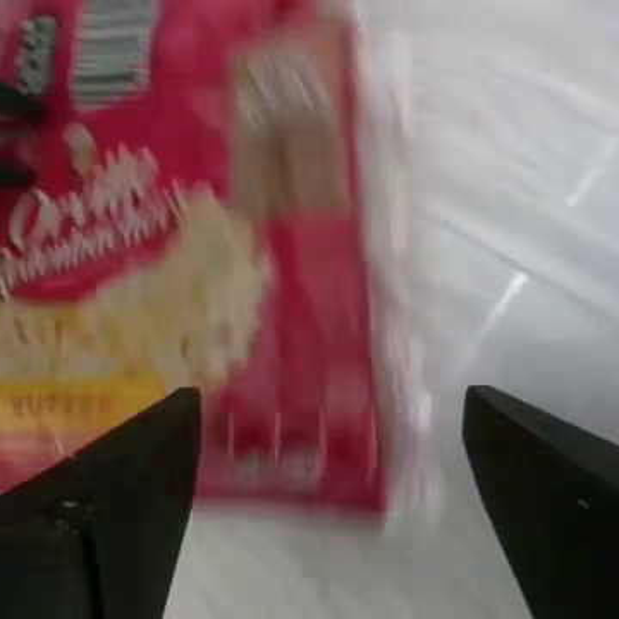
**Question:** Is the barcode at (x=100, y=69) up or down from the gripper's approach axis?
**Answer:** Up

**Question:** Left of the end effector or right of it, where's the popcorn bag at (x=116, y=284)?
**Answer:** Left

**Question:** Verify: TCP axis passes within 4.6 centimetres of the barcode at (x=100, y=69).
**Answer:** No

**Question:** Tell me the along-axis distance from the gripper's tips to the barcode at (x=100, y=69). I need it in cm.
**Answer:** 6.8 centimetres

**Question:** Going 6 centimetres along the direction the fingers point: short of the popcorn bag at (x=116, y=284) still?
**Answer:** No

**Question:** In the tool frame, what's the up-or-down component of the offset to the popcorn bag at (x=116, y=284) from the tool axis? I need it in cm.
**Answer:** Up 1.4 centimetres

